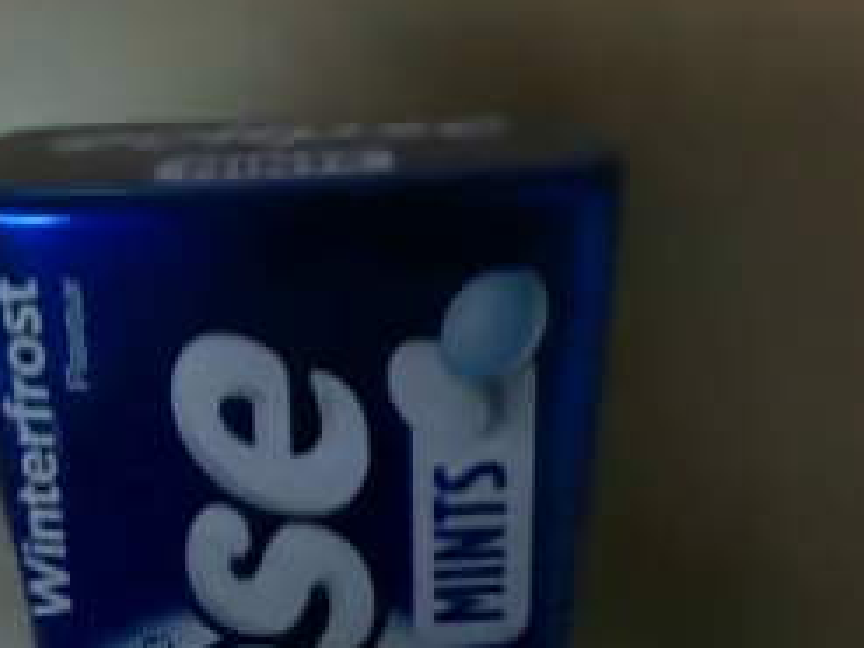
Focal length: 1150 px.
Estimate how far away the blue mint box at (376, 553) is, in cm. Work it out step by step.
Physical size ≈ 3.5 cm
Endpoints: (15, 553), (575, 553)
Size in the image = 575 − 15 = 560 px
Distance from the camera = focal length × physical size ÷ size in the image = 1150 × 3.5 ÷ 560 = 7.2 cm
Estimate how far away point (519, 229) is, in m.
0.07
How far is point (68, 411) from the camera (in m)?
0.07
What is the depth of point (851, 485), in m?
0.16
